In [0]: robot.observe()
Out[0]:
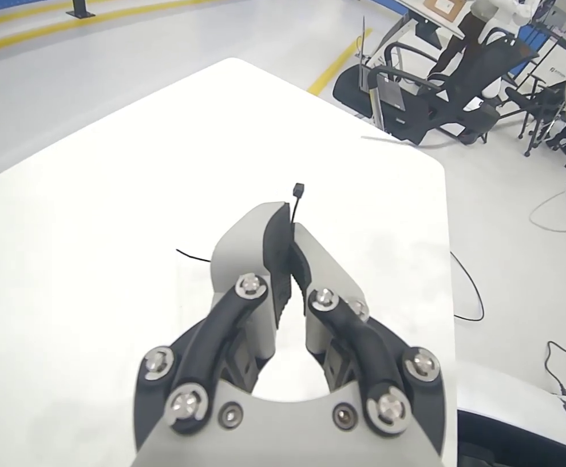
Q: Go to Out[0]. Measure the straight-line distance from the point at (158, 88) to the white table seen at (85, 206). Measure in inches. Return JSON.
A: {"estimate_in": 61.1}
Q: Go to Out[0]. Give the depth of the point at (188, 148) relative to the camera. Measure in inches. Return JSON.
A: {"estimate_in": 16.4}
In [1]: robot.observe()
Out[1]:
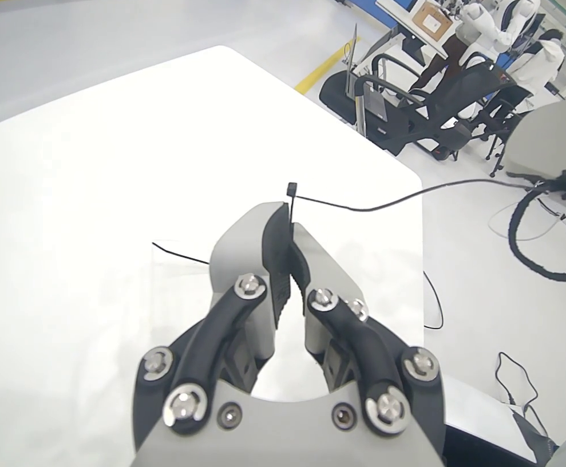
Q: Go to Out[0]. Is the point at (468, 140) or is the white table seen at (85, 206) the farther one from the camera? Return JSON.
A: {"estimate": "point at (468, 140)"}
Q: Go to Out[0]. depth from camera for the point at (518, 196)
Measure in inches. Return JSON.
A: {"estimate_in": 85.0}
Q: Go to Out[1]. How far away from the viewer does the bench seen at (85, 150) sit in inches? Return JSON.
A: {"estimate_in": 12.4}
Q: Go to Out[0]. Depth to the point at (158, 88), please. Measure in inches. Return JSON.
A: {"estimate_in": 60.5}
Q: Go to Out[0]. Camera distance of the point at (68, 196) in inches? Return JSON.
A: {"estimate_in": 12.1}
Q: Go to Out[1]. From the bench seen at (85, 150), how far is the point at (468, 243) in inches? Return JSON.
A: {"estimate_in": 92.6}
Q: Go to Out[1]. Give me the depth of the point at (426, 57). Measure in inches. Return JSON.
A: {"estimate_in": 87.5}
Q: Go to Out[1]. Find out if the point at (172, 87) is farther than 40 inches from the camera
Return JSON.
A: {"estimate": false}
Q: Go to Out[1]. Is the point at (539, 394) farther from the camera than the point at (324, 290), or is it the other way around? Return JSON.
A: {"estimate": "point at (539, 394)"}
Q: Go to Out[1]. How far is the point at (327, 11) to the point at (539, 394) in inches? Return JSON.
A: {"estimate_in": 199.8}
